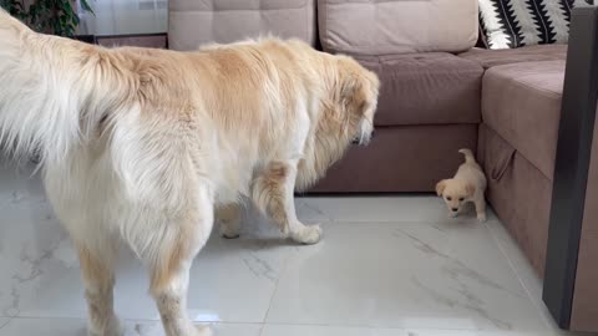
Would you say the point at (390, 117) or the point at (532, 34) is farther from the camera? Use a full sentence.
Of the pair the point at (390, 117) and the point at (532, 34), the one farther out is the point at (532, 34).
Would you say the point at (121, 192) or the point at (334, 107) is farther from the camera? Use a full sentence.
Of the pair the point at (121, 192) and the point at (334, 107), the one farther out is the point at (334, 107).
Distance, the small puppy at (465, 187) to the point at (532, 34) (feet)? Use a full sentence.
The distance separating the small puppy at (465, 187) and the point at (532, 34) is roughly 3.7 feet.
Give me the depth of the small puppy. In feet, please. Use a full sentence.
The image puts the small puppy at a depth of 9.7 feet.
